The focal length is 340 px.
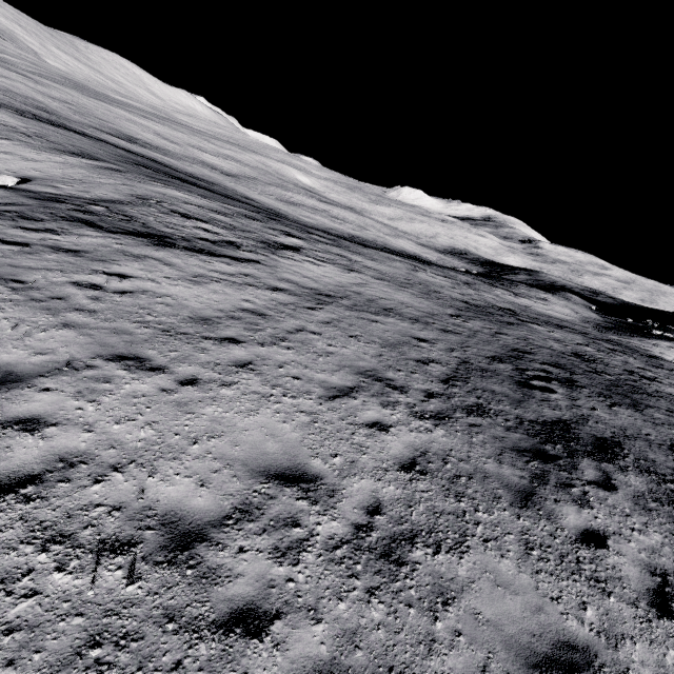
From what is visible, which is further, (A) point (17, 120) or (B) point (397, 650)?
(A) point (17, 120)

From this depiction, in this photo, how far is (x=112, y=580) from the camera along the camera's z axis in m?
3.63

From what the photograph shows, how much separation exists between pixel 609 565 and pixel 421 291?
16.0m

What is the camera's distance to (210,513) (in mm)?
4539

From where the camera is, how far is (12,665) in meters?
2.93

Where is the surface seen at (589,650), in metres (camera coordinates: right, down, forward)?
(3.23, 4.02, 4.32)

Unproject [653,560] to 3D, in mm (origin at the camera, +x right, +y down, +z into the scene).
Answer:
(5411, 3826, 5762)

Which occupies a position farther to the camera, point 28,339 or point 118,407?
point 28,339

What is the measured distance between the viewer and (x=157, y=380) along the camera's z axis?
20.8 feet

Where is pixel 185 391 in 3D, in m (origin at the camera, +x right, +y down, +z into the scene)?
(-2.84, 1.02, 6.32)

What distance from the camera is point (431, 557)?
4883 mm

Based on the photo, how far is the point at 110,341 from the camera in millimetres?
6910

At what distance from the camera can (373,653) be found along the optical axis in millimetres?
3713

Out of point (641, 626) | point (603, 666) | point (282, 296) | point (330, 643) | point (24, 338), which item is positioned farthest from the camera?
point (282, 296)

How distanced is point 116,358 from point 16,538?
342 centimetres

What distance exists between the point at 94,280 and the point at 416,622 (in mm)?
10105

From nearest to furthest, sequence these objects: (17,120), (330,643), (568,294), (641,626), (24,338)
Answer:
1. (330,643)
2. (641,626)
3. (24,338)
4. (17,120)
5. (568,294)

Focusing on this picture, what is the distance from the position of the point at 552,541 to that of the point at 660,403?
12.2 m

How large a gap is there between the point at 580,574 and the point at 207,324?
886 cm

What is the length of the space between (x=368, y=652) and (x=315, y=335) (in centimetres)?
731

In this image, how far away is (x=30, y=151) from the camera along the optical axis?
70.6ft

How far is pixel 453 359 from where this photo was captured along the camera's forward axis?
11656 mm
